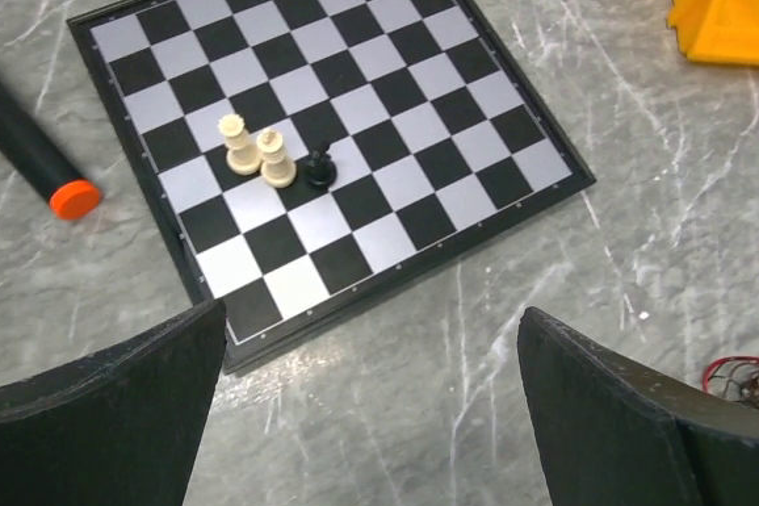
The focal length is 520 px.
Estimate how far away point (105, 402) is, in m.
0.088
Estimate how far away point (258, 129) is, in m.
0.396
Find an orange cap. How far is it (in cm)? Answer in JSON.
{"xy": [75, 200], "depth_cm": 36.9}
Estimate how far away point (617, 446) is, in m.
0.083
